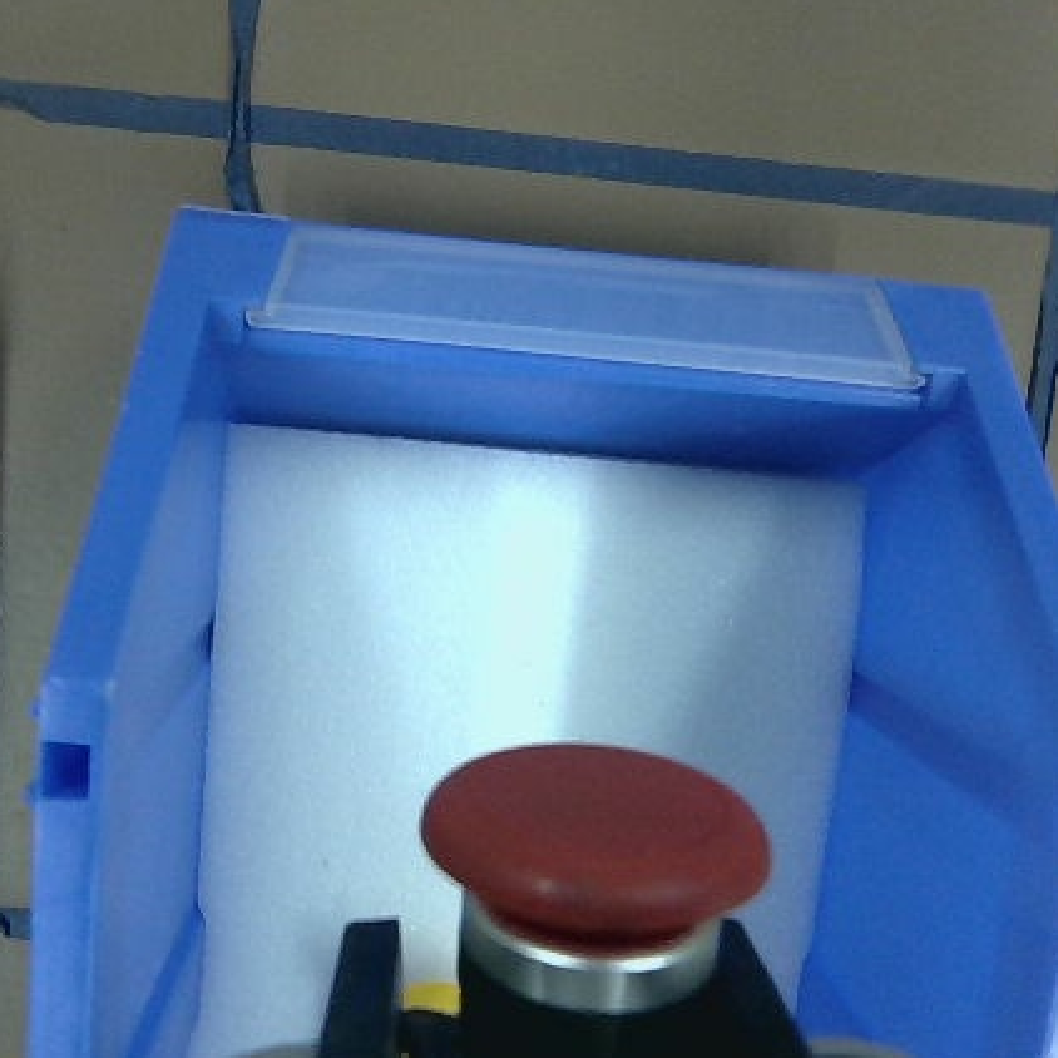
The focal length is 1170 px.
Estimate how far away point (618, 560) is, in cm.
31.2
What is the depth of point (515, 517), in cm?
30.9
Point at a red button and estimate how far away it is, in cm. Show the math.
Pixel: (587, 846)
Edge pixels: (429, 847), (768, 847)
Apparent span = 768 - 429 = 339 px
Real span ≈ 4.0 cm
Depth = focal length · real span / apparent span = 1170 · 4.0 / 339 = 13.8 cm
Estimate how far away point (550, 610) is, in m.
0.313
